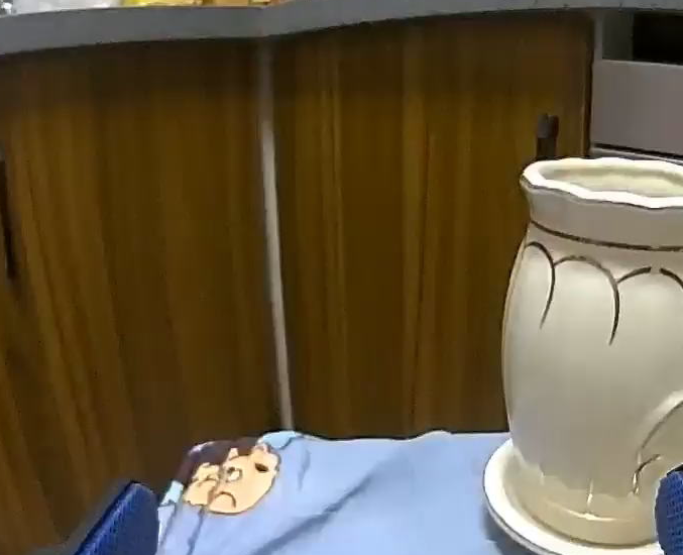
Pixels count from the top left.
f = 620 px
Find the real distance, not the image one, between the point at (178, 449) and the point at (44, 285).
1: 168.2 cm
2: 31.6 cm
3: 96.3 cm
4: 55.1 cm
2
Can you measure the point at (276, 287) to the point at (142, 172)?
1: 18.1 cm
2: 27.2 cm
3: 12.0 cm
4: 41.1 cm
2
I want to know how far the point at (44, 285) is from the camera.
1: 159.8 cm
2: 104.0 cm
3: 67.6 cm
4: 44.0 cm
3
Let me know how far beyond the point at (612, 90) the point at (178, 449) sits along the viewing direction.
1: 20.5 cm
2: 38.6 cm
2
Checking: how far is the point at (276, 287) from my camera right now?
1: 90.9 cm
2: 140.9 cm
1
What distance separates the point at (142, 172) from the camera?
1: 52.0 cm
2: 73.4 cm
2
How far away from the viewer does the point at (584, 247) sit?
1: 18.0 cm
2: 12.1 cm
1
